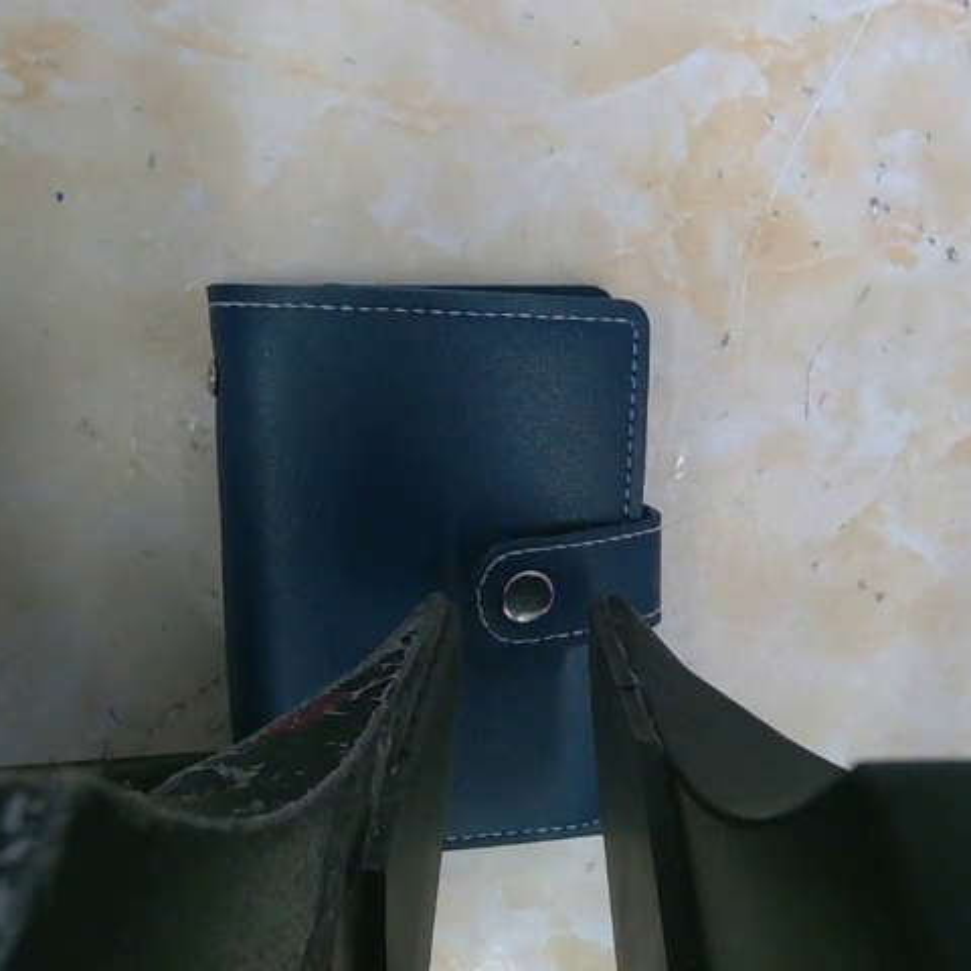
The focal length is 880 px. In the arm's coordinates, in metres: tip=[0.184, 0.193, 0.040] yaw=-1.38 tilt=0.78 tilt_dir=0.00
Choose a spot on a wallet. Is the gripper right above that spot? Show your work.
Wallet: pixel (433, 405)
Spot straight below the gripper: (518, 598)
Offset right in the picture ≈ -0.015 m
Offset up in the picture ≈ 0.034 m
Picture right, in the arm's axes = (cos(yaw), sin(yaw)) = (cos(-1.38), sin(-1.38)) = (0.190, -0.982)
Picture up, in the arm's axes = (-sin(yaw), cos(yaw)) = (0.982, 0.190)
Move = offset right × picture right + offset up × picture up = -0.015 × (0.190, -0.982) + 0.034 × (0.982, 0.190) = (0.031, 0.021) m
New position = tip + move = (0.184, 0.193) + (0.031, 0.021) = (0.215, 0.214) m
Distance to move = √(0.031² + 0.021²) = 0.037 m
Lined up (within 0.02 m)? 0.037 ≥ 0.02, so no
